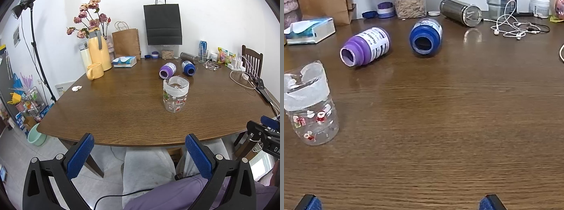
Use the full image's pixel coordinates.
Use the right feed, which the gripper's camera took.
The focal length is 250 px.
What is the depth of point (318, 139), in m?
0.30
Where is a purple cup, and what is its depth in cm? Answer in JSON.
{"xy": [365, 46], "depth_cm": 45.4}
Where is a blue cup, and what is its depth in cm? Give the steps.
Position in the image: (425, 37)
Edges: (408, 36), (441, 39)
Apparent size = √((441 - 408)² + (39 - 36)²) = 33 px
Actual size ≈ 6.4 cm
Distance from the camera = focal length × actual size / apparent size = 250 × 6.4 / 33 = 48.5 cm
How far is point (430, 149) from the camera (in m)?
0.28
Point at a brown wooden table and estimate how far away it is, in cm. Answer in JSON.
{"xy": [465, 138], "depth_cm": 29.0}
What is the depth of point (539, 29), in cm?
59.8
